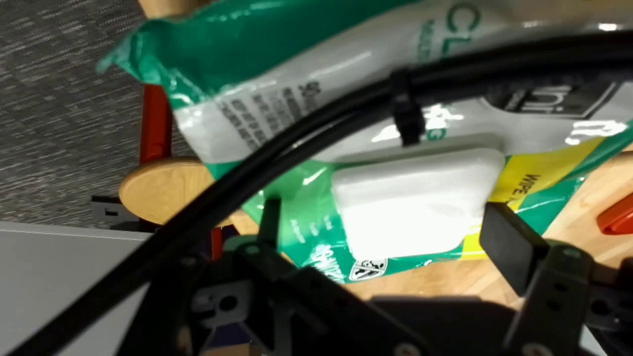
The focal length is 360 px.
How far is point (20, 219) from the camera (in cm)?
203.7
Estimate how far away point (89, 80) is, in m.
1.270
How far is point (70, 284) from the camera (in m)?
1.840
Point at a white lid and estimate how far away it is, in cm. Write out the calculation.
Pixel: (416, 202)
Edge pixels: (340, 218), (489, 195)
Size in pixels = √((489 − 340)² + (218 − 195)²) = 151 px
Actual size ≈ 5.9 cm
Depth = focal length × actual size / size in pixels = 360 × 5.9 / 151 = 14.1 cm
